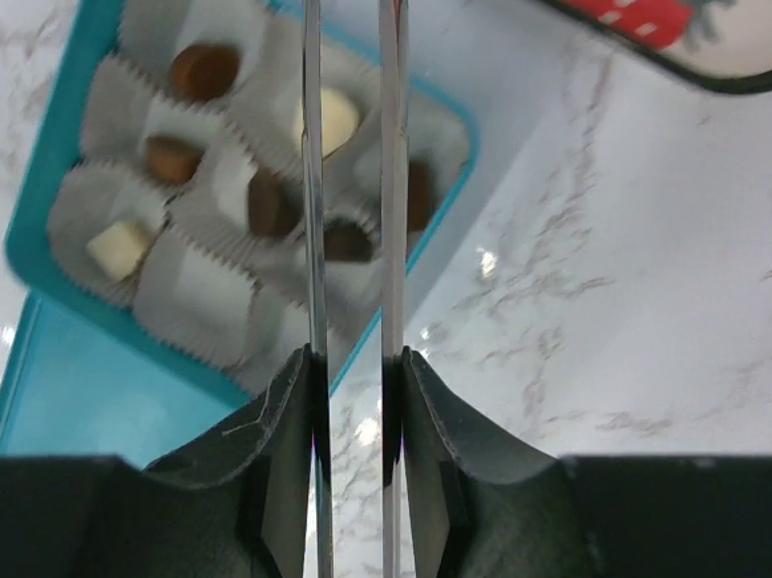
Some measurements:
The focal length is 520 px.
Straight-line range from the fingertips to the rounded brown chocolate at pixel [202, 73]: one hundred eighty-two millimetres.
